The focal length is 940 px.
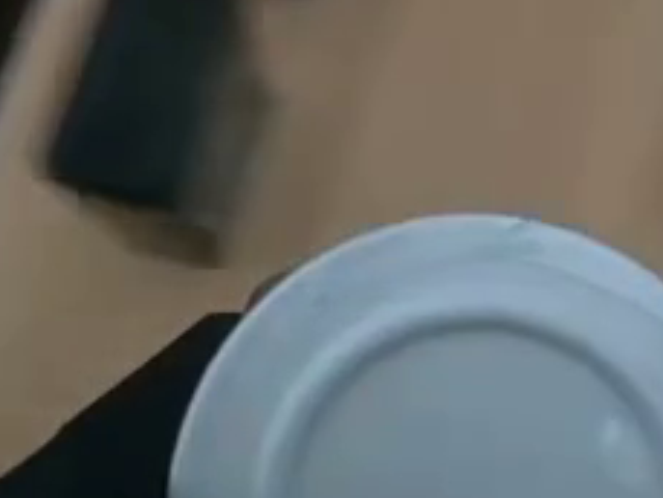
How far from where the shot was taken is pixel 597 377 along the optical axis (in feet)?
0.214

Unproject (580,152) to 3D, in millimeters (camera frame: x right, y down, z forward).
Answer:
(74, -29, 274)

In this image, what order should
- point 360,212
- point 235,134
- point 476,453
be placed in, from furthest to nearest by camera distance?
1. point 360,212
2. point 235,134
3. point 476,453

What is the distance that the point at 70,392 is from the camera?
0.267m

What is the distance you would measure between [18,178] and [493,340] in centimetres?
23.7

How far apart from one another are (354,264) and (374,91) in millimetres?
215

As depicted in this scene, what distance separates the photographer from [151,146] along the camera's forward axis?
193 mm

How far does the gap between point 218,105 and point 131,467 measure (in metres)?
0.143

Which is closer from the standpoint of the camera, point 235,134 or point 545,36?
point 235,134

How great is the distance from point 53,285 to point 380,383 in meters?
0.223

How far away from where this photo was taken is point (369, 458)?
6.5 centimetres

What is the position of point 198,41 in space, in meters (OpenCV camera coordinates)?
(-0.028, -0.044, 0.197)

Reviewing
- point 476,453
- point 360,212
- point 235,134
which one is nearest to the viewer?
point 476,453

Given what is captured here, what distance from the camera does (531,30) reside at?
0.280 m

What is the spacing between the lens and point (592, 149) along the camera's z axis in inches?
10.78

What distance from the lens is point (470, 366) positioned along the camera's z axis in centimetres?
6.6

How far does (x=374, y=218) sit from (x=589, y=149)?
67 mm

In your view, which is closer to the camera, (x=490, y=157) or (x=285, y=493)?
(x=285, y=493)

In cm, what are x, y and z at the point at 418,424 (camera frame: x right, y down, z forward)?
(0.6, 1.2, 6.5)

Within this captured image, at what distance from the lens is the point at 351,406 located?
6.6 centimetres

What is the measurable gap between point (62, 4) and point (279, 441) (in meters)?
0.252

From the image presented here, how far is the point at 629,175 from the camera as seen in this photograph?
272mm
